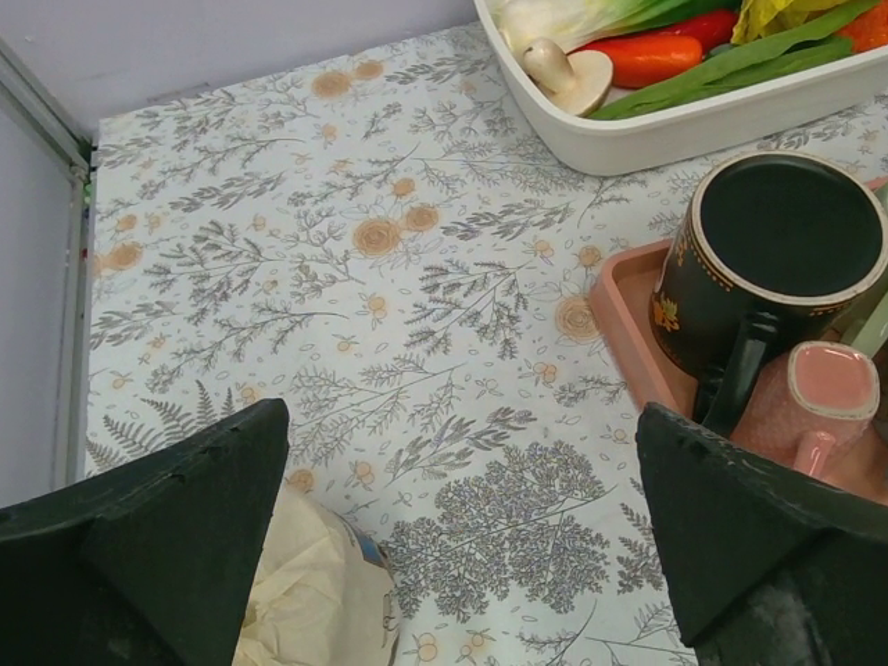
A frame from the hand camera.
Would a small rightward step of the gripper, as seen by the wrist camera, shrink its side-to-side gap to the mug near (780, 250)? yes
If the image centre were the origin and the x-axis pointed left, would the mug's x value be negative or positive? negative
